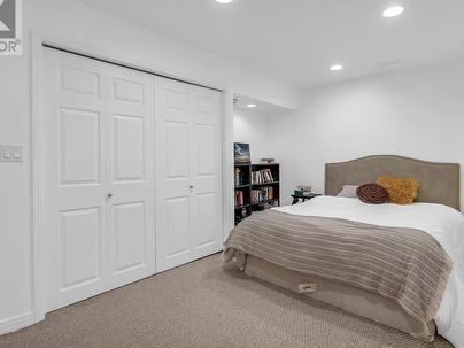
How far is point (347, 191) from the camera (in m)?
3.820
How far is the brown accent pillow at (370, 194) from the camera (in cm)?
331.8
